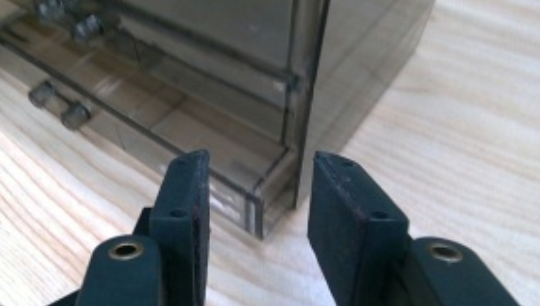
**Is the gap between the camera and the surface at (240, 4) smaller than 5 centimeters? Answer yes or no.**
no

**Quick one: depth of the surface at (454, 27)? I need it in centimeters. Round it. Tell me briefly.**
About 26 centimeters.

**33 centimeters — is the surface at (223, 299) closer than that to the camera? Answer yes or no.**
yes

**So which is further, the surface at (293, 76) or the surface at (410, 80)? Tell me briefly.**
The surface at (410, 80) is more distant.

**From the viewpoint of this shot, is the surface at (386, 116) under 10 centimeters away? Answer yes or no.**
no

**Could you check if the surface at (101, 167) is closer to the camera than 8.1 centimeters? Answer yes or no.**
no

**Work out how far the surface at (454, 27) is from the surface at (293, 76). I need it in centimeters. Round it. Tell me briefly.**
17 centimeters or so.

**How far is the surface at (223, 299) away from the surface at (410, 80)? I need it in centimeters. Round it. Tell me briefly.**
About 15 centimeters, straight-line.

